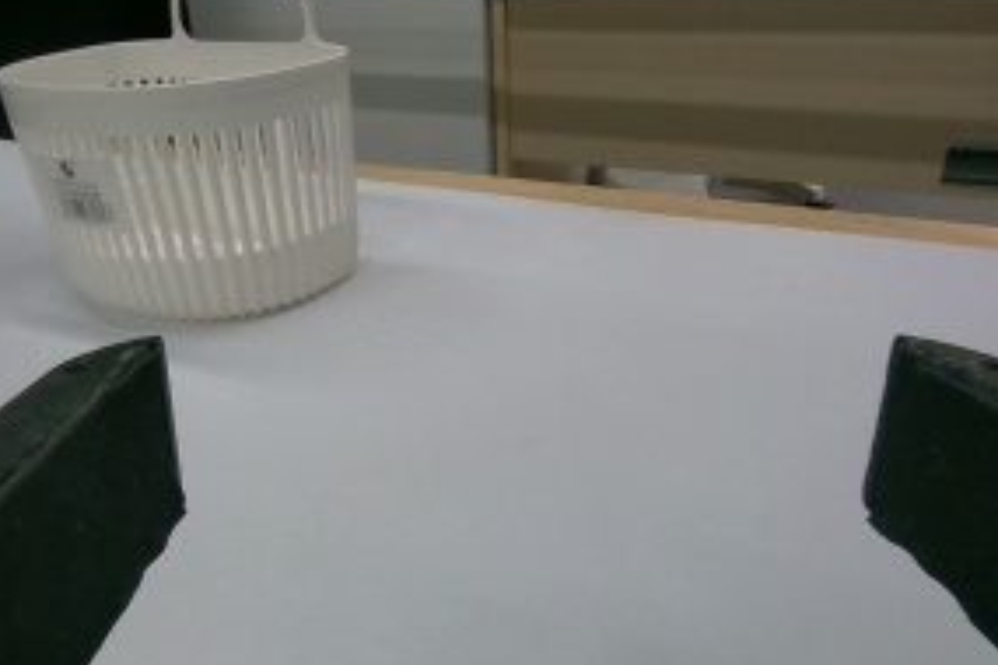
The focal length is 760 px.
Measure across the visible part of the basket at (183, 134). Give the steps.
True size ≈ 13.8 cm
Edge pixels: (40, 191), (348, 75)
Size in the image = sqrt((348 - 40)^2 + (191 - 75)^2) = 329 px
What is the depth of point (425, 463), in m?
0.23
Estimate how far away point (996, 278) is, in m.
0.33
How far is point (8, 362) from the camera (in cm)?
30.7
